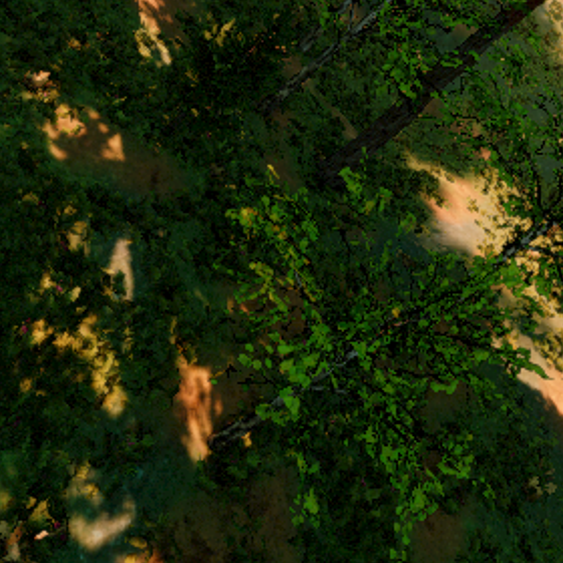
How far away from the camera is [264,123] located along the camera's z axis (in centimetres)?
1589

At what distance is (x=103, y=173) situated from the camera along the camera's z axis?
1141cm

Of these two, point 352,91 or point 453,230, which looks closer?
point 453,230

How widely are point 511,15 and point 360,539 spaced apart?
34.9 ft

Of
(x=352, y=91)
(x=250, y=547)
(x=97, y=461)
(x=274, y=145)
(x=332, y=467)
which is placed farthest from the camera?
(x=352, y=91)

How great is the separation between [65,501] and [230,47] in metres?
7.36

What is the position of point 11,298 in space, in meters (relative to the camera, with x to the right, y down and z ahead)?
(-3.68, 0.11, 9.52)

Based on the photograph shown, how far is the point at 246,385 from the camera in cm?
839

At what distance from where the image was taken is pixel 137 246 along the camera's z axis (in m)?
11.1

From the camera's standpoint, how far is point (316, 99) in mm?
18161

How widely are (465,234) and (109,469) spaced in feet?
42.5

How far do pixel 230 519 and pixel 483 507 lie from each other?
5644 millimetres

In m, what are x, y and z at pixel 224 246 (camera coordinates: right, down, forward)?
(-1.03, -0.77, 12.37)

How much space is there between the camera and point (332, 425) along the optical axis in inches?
460

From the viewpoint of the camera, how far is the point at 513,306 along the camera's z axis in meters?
17.4

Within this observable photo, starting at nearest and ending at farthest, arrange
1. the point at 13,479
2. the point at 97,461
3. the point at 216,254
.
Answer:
the point at 13,479, the point at 97,461, the point at 216,254

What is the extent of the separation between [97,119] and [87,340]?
4.36m

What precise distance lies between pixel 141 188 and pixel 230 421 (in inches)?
170

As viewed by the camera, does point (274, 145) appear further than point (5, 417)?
Yes

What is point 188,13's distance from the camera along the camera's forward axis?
15541 mm

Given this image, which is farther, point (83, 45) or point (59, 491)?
point (83, 45)

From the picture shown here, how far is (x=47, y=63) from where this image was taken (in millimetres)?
11660

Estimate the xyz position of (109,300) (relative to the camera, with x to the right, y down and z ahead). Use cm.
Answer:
(-256, 17, 1034)
